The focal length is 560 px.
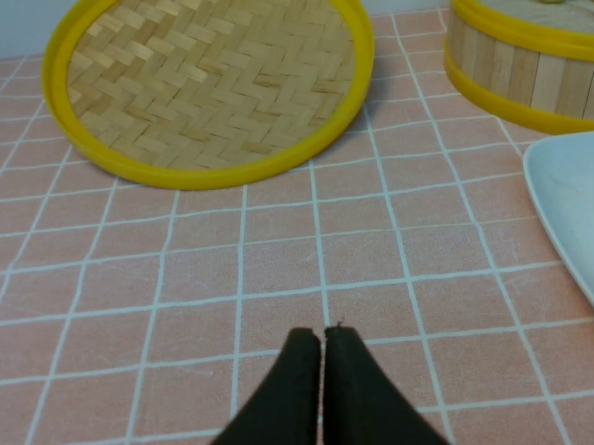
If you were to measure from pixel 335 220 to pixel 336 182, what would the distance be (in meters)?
0.040

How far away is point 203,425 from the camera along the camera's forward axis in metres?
0.257

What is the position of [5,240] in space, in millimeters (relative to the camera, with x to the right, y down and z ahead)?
(-192, 12, 374)

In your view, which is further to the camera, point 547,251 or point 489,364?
point 547,251

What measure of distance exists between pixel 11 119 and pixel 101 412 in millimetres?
333

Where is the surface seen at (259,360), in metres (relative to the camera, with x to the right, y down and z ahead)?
(-0.019, 0.069, 0.280)

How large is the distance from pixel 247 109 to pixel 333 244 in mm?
161

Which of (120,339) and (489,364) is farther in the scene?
(120,339)

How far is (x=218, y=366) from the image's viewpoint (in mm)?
280

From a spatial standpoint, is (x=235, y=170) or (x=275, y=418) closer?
(x=275, y=418)

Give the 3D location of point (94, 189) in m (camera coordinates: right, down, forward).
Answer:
(-0.145, -0.024, 0.407)

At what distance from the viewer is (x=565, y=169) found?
34.5 cm

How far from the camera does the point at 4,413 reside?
10.75 inches

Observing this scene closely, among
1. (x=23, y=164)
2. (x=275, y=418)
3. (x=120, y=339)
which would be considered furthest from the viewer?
(x=23, y=164)

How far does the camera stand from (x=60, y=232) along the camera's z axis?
374 mm

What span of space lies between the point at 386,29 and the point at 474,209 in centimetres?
27.8

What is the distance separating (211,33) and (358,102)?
0.160 meters

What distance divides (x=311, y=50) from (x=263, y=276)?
0.229m

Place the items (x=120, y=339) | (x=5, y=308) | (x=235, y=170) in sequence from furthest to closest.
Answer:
(x=235, y=170), (x=5, y=308), (x=120, y=339)

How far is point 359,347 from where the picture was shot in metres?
0.104

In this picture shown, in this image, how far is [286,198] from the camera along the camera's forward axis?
0.376 m

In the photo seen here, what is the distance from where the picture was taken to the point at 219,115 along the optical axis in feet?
1.451

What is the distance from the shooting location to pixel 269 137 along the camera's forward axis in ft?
1.375
